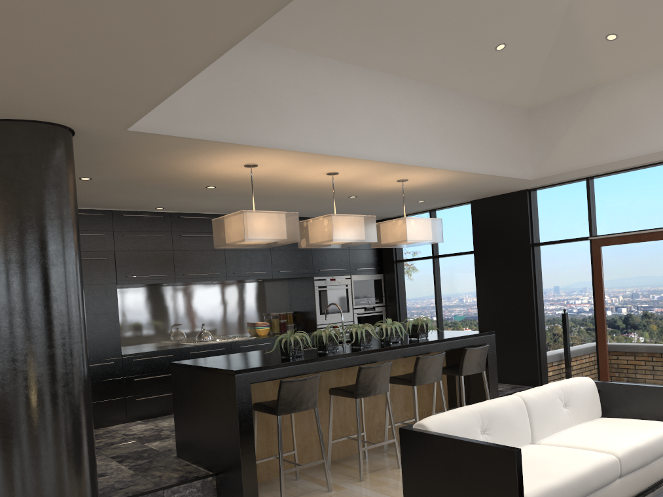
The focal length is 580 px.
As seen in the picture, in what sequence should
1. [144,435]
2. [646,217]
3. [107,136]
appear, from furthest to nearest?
[646,217] → [144,435] → [107,136]

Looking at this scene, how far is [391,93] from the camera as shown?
17.9 feet

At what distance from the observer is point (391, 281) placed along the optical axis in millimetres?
9294

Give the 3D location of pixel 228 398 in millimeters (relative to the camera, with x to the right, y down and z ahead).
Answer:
(-771, 1117, 4221)

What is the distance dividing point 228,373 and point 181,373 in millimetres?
853

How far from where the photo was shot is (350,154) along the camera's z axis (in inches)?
199

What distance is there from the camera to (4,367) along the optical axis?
3379 millimetres

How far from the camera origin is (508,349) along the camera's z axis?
7564mm

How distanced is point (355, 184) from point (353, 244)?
794 mm

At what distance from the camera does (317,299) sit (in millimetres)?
8526

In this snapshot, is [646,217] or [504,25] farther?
[646,217]

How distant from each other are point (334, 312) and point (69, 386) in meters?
5.47

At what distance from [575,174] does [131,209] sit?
5154mm

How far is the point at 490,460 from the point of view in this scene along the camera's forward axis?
287cm

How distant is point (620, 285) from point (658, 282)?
0.40 m

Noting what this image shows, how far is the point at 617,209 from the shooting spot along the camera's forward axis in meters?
6.59

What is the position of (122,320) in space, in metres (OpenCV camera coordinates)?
(-2.71, 0.93, 7.41)

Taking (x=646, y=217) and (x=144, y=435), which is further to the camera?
(x=646, y=217)

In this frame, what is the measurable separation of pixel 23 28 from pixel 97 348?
478cm

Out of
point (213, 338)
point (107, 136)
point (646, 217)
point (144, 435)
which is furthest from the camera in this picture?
point (213, 338)

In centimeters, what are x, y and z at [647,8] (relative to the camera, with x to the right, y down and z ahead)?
(265, -200, 505)

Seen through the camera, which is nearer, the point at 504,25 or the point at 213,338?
the point at 504,25

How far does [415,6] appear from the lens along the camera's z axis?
4.69m
